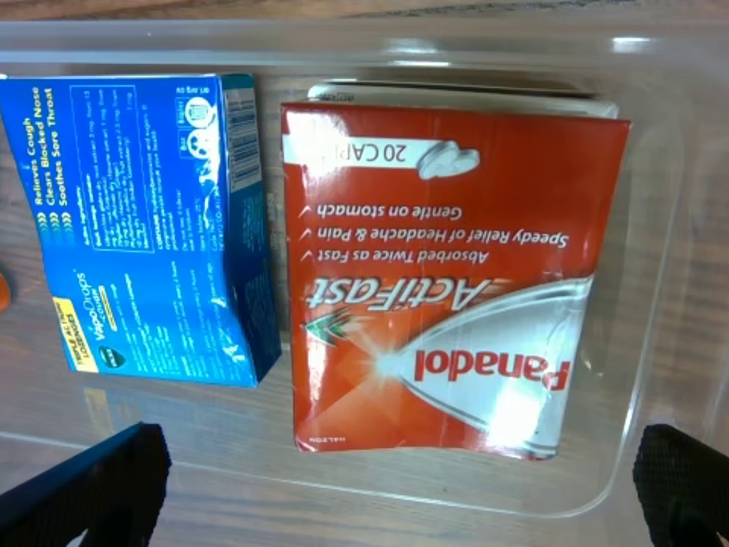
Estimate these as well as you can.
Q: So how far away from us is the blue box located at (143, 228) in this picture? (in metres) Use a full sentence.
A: Seen from the camera, the blue box located at (143, 228) lies at a depth of 0.173 m.
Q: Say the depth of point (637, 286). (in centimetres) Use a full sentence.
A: The depth of point (637, 286) is 17.6 cm.
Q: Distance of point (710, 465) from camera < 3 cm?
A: no
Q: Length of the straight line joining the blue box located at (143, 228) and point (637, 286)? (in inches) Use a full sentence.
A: The actual distance between the blue box located at (143, 228) and point (637, 286) is close to 7.0 in.
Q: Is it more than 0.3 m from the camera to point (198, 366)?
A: no
